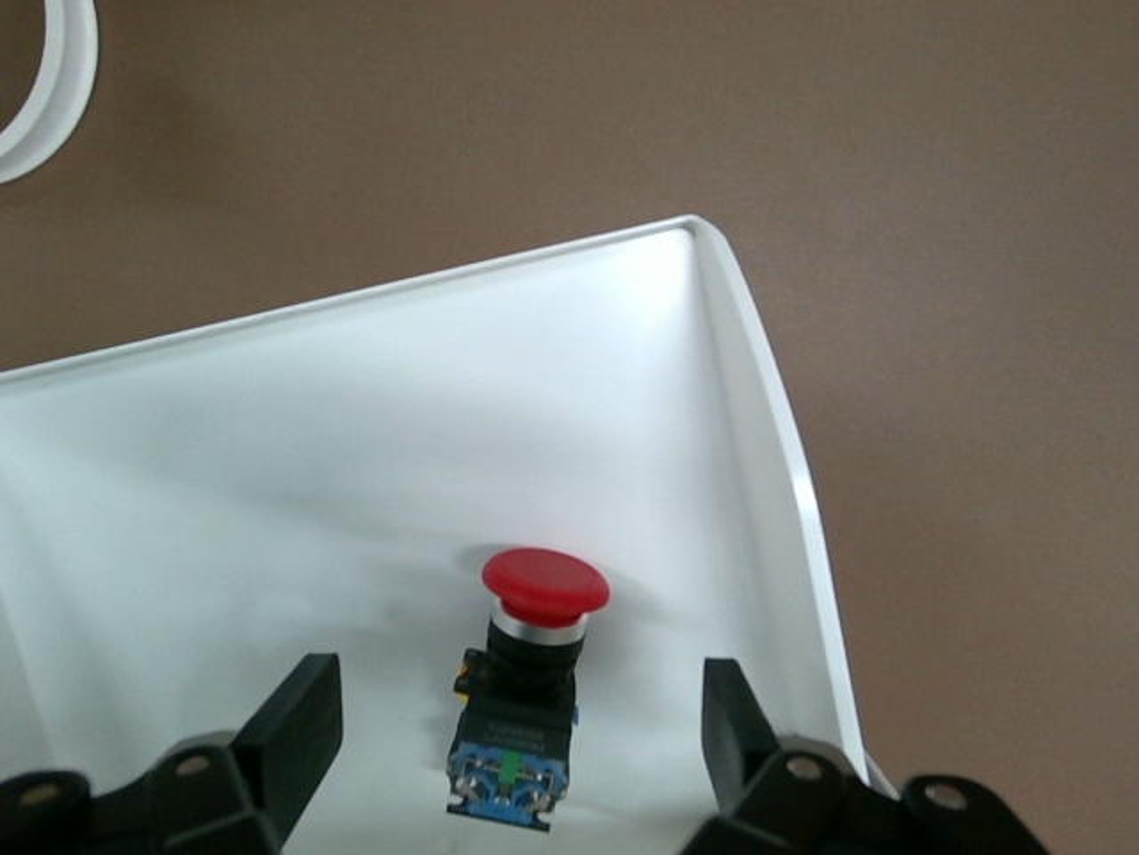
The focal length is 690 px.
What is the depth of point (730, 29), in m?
0.34
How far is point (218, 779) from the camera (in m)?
0.11
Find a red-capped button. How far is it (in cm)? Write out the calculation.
Pixel: (543, 586)
Edges: (484, 567), (602, 607)
Span in the image = √((602 − 484)² + (607 − 567)²) = 125 px
Actual span ≈ 3.8 cm
Distance = focal length × actual span / span in the image = 690 × 3.8 / 125 = 21.0 cm
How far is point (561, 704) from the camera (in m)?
0.21
